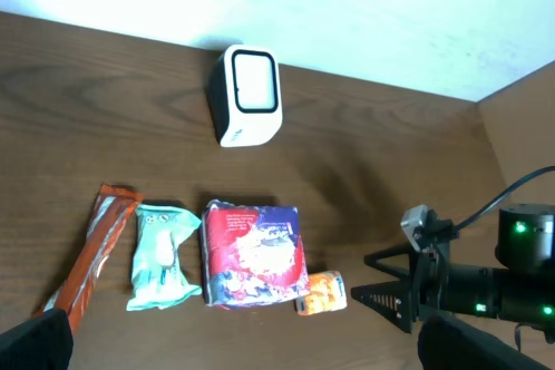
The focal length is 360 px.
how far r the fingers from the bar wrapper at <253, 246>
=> It measures 34.2 cm.
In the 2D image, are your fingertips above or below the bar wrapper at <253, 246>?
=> In the 2D image, the fingertips are below the bar wrapper at <253, 246>.
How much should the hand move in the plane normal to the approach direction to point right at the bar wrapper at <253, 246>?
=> Shift 1.1 cm right and 16.9 cm down.
